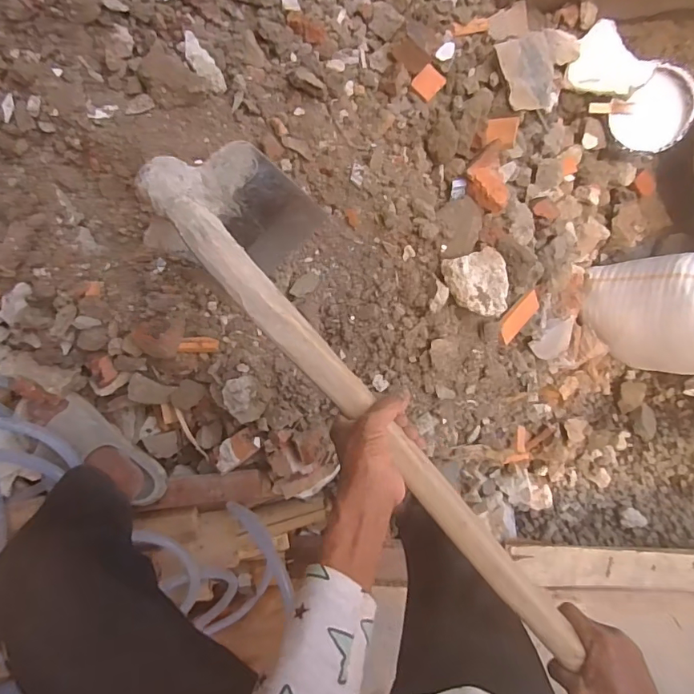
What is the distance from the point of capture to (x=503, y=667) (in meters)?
0.475

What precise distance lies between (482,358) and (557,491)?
1.975 feet

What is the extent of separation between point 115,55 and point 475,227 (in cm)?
64.1

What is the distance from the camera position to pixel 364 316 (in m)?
0.827

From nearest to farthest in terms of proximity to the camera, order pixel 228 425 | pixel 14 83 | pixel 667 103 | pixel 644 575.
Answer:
1. pixel 14 83
2. pixel 228 425
3. pixel 667 103
4. pixel 644 575

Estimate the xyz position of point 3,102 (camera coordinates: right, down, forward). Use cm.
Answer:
(-48.7, -34.7, 67.6)

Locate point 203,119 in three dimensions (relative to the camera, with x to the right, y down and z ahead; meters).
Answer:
(-0.224, -0.357, 0.746)

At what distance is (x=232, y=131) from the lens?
0.767m

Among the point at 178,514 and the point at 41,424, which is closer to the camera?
the point at 41,424

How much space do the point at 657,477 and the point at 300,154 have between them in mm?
1237

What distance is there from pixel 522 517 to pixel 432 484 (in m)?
0.961

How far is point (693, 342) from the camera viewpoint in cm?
98.8

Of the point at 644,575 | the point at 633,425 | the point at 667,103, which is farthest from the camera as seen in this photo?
the point at 633,425

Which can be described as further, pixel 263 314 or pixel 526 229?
pixel 526 229

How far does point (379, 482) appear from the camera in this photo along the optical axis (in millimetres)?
433

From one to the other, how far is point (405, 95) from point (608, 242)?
683 mm

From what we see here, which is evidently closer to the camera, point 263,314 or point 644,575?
point 263,314

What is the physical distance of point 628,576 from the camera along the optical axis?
1149 mm

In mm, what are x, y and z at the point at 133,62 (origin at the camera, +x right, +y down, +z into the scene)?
(-324, -433, 724)

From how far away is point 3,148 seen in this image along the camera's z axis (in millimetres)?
692

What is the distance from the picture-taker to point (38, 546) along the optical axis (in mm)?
413

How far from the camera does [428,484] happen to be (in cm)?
47.5

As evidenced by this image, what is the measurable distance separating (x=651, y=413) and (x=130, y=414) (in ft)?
4.107
